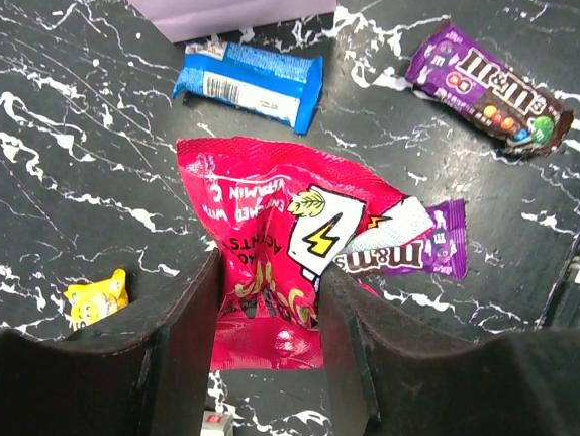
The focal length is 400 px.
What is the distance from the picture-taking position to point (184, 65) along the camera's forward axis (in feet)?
1.07

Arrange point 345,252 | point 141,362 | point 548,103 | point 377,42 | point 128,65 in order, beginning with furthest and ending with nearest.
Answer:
point 128,65
point 377,42
point 548,103
point 345,252
point 141,362

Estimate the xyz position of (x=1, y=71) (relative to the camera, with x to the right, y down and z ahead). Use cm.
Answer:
(-28.6, -14.6, 37.4)

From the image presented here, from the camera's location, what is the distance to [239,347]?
153 mm

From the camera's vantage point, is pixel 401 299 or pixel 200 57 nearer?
pixel 200 57

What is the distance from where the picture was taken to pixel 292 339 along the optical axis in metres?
0.15

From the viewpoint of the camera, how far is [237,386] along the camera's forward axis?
1.162 feet

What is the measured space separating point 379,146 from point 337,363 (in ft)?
0.87

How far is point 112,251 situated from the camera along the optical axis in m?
0.36

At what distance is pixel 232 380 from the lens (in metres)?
0.35

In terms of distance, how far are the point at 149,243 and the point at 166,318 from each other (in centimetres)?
29.6

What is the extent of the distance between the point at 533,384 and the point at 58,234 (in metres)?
0.42

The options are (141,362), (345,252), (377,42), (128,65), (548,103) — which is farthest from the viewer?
(128,65)

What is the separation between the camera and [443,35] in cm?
32.0

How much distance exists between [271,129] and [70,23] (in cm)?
22.4

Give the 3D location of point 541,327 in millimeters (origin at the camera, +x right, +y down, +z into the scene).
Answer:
(202, 88, 326)

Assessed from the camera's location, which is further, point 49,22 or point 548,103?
point 49,22

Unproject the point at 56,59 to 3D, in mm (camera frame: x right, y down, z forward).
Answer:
(-226, -153, 368)

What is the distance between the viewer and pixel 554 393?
32mm

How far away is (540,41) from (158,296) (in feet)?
1.18

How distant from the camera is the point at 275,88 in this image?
1.064 ft

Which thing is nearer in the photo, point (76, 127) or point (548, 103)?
point (548, 103)

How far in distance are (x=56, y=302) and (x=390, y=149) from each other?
1.126ft
